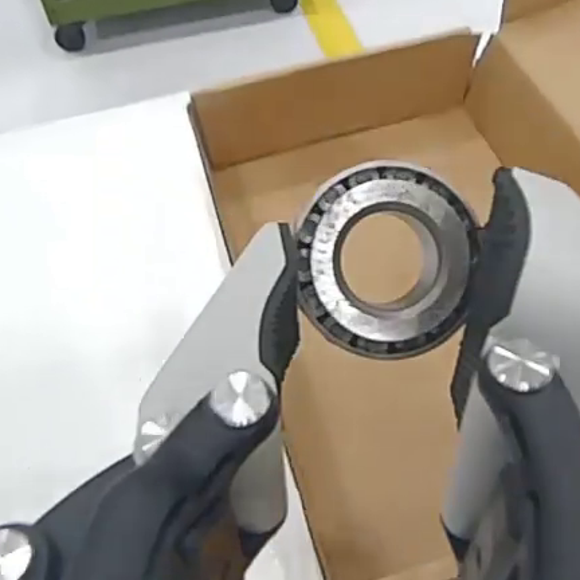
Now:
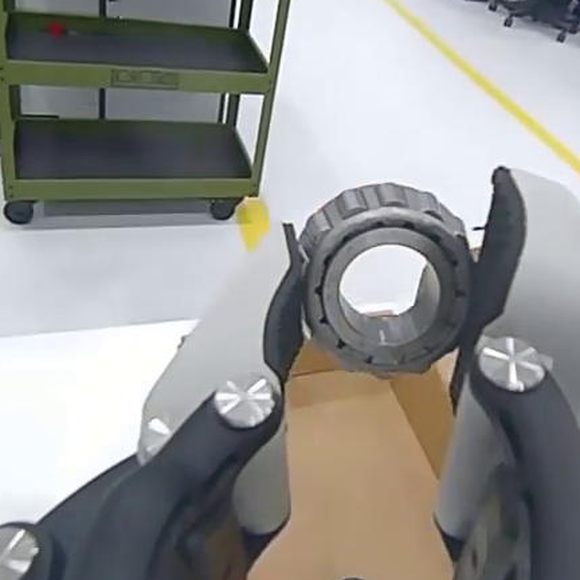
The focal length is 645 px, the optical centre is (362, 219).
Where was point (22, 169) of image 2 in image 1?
out of view
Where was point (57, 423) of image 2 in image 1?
[65, 220]
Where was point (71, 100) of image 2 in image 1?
out of view
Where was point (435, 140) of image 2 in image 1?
out of view
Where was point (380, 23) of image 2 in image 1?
out of view
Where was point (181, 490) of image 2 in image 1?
on the gripper
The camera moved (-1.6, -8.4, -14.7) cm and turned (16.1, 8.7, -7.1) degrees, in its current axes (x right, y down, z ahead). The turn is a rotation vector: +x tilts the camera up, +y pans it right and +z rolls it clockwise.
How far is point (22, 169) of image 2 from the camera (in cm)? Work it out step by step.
Match in image 1: out of view, so can't triangulate
Depth by eye ≈ 153.5 cm
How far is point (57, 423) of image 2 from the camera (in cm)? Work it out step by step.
Match in image 1: (65, 220)
Lens distortion: small
Without the rotation = (65, 220) rotated by (-16.1, -8.7, 7.1) degrees = (-87, 366)
Parallax in x = -87 − 57 = -144 px
Pixels from centre = -87 − 362 = -449 px
Depth = (focal length × move right − pixels from centre × move ahead) ÷ parallax = (645 × (-1.6) − (-449) × (-14.7)) ÷ (-144) = (-1032 − 6600.3) ÷ (-144) = -7632.3 ÷ (-144) = 53.0 cm
